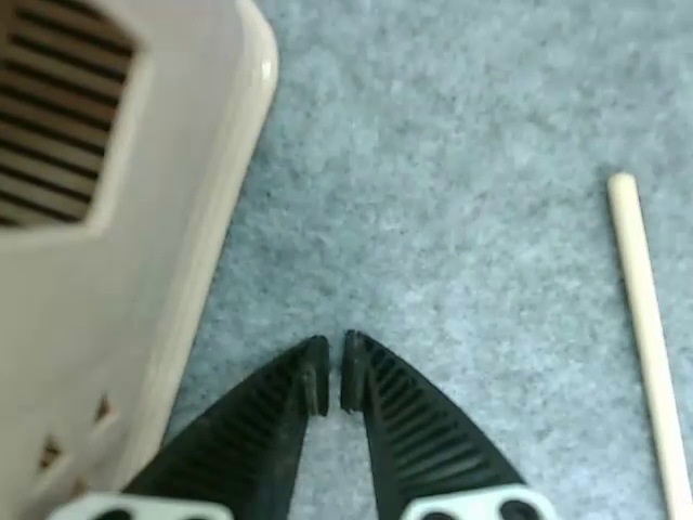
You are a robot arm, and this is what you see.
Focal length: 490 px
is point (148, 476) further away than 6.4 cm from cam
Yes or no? Yes.
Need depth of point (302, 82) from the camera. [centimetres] From the lens, point (302, 82) is about 14.7 cm away.
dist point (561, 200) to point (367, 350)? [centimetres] The straight-line distance between point (561, 200) and point (367, 350) is 7.8 cm.
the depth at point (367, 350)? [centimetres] The camera sees point (367, 350) at a depth of 12.0 cm.
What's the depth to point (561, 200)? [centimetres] Seen from the camera, point (561, 200) lies at a depth of 15.0 cm.
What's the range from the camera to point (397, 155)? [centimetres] The photo places point (397, 155) at a depth of 15.0 cm.
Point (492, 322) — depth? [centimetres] Point (492, 322) has a depth from the camera of 15.5 cm.
